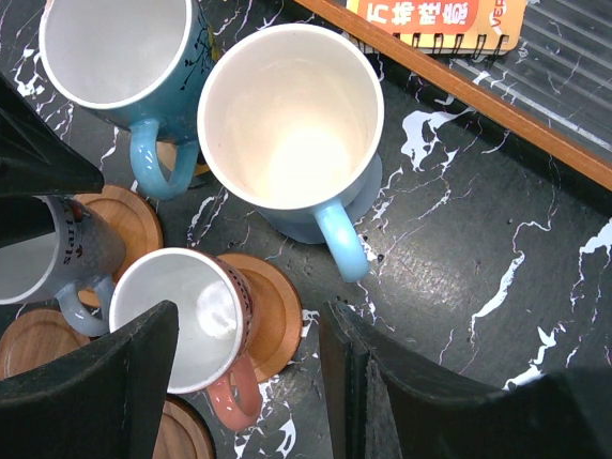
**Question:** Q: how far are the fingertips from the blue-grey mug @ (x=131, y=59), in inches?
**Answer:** 7.5 in

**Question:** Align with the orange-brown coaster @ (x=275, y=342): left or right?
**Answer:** right

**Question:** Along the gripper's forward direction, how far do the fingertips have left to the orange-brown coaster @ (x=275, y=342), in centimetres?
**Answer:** 5.3 cm

